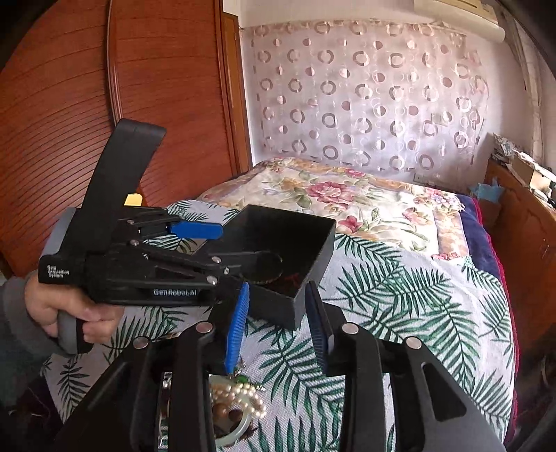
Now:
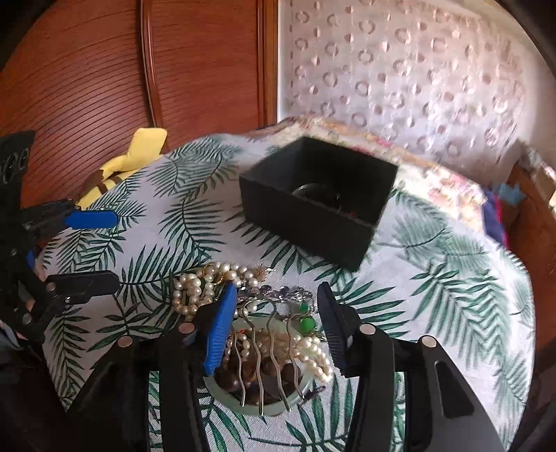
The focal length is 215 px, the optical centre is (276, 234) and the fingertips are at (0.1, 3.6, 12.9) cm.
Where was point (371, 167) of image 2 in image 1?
[310, 225]
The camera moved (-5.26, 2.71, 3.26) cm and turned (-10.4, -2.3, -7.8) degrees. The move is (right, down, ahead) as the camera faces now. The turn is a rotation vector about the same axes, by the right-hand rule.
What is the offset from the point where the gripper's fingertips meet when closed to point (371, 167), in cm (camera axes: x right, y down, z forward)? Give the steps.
In image 1: (310, 225)
Lens distortion: too large to triangulate
Depth ≈ 22.3 cm
Right of the camera ≈ 11.0 cm
Down from the camera ≈ -7.8 cm
Offset = (right, down, depth) − fingertips = (11.0, -7.8, 22.3) − (0.1, 3.6, 12.9) = (10.9, -11.4, 9.4) cm
If I closed now, would that point be between the fingertips? no
